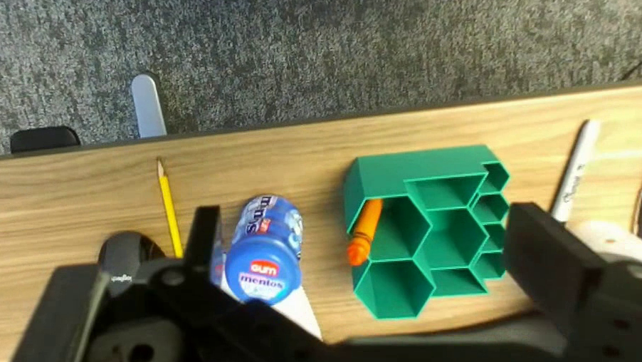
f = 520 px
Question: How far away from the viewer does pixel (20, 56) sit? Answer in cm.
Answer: 117.5 cm.

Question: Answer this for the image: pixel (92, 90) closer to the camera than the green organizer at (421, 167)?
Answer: No.

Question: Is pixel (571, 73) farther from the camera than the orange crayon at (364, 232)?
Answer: Yes.

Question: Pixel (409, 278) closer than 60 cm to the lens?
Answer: Yes.

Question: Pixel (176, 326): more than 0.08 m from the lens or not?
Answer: Yes.

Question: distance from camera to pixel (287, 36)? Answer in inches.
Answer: 45.4 in.

